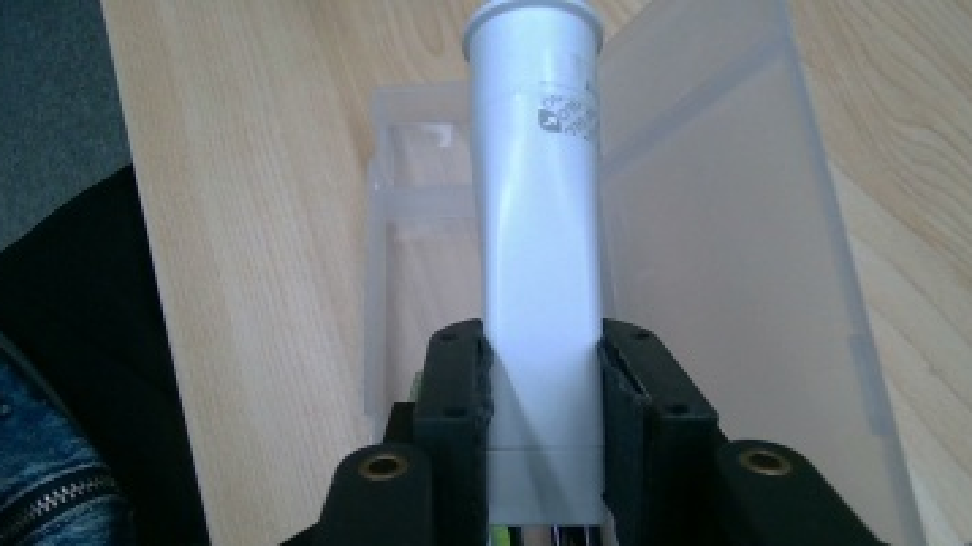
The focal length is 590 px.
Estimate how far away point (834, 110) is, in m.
0.220
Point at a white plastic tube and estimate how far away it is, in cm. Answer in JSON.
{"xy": [533, 39], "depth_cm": 10.4}
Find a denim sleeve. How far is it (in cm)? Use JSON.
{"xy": [25, 536], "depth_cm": 19.2}
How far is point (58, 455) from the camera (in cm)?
21.3
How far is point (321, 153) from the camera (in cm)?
22.2
